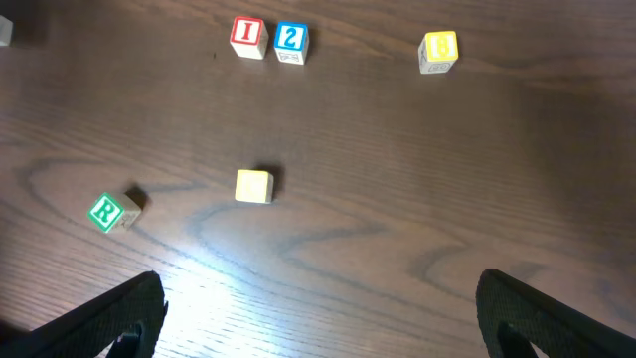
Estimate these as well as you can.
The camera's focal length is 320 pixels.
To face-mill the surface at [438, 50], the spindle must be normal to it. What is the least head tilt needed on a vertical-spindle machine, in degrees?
7
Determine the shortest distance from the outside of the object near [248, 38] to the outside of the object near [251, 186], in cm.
13
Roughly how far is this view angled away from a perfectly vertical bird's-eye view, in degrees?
7
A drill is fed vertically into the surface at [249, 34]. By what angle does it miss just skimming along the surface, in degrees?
88
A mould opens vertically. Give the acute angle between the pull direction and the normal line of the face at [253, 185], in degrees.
8
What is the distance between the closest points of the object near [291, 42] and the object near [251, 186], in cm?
12
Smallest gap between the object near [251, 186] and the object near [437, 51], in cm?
19
